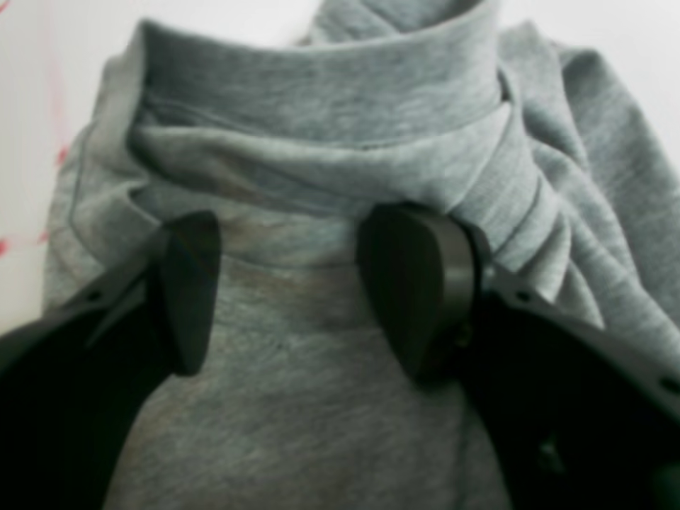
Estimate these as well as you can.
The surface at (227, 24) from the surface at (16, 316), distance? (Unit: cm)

14.9

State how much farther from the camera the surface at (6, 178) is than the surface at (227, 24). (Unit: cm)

3.0

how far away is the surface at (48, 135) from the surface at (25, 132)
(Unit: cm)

1.6

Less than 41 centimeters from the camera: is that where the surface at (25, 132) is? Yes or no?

yes

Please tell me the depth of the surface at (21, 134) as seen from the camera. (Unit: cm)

16.5

